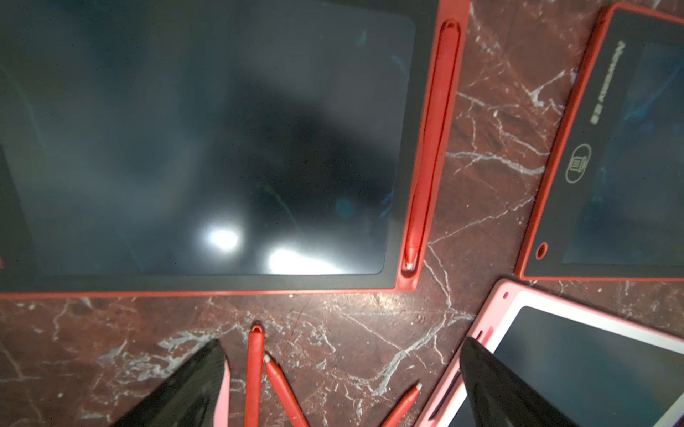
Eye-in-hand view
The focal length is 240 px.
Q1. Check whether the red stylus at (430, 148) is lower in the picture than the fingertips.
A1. no

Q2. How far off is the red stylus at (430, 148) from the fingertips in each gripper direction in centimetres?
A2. right 4.6cm, up 6.0cm, forward 6.2cm

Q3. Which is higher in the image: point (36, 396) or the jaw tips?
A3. the jaw tips

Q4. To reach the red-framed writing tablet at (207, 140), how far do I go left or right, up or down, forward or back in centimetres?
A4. left 6.1cm, up 6.6cm, forward 4.9cm

